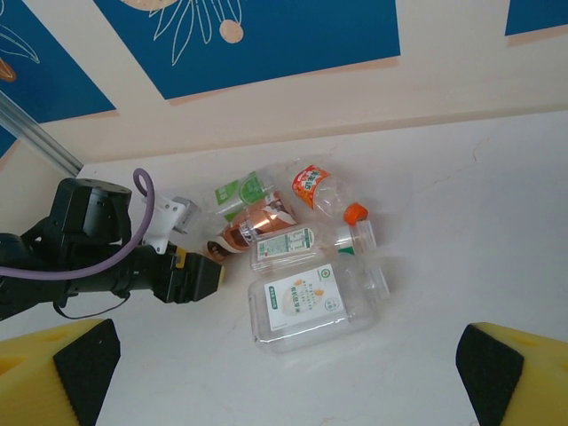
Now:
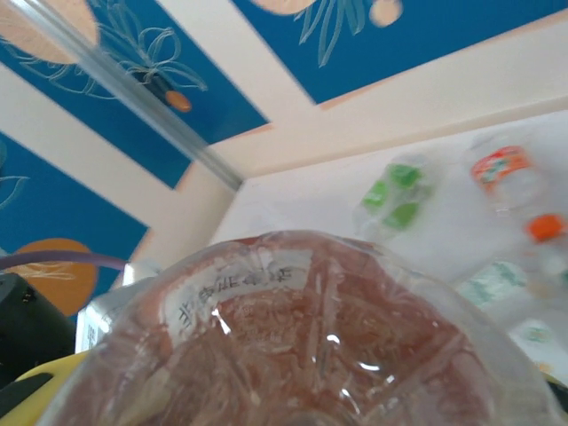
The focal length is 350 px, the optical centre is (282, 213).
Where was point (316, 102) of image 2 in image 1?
[165, 97]
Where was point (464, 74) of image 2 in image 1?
[293, 94]
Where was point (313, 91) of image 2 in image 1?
[163, 86]
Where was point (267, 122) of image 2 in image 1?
[111, 108]
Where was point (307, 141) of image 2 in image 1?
[156, 132]
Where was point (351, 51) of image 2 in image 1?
[202, 57]
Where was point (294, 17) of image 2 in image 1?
[149, 13]
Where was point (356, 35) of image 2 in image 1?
[207, 44]
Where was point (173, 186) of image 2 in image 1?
out of view
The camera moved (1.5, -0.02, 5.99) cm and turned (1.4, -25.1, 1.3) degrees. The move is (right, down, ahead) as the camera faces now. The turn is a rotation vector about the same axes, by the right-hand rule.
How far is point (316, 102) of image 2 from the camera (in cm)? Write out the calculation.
Same point in image 1: (165, 97)
Lens distortion: small
Corrected for the turn = (165, 97) rotated by (-1.4, 25.1, -1.3) degrees = (321, 112)
Disparity in y = 112 - 102 = 10 px
Pixels from centre = 112 - 213 = -101 px
Depth = (focal length * move down - pixels from centre * move ahead) / disparity = (350 * (-0.02) - (-101) * 5.99) / 10 = (-7 - (-604.99)) / 10 = 597.99 / 10 = 59.8 cm
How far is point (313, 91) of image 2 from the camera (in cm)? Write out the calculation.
Same point in image 1: (163, 86)
Lens distortion: small
Corrected for the turn = (163, 86) rotated by (-1.4, 25.1, -1.3) degrees = (319, 102)
Disparity in y = 102 - 91 = 11 px
Pixels from centre = 102 - 213 = -111 px
Depth = (focal length * move down - pixels from centre * move ahead) / disparity = (350 * (-0.02) - (-111) * 5.99) / 11 = (-7 - (-664.89)) / 11 = 657.89 / 11 = 59.8 cm
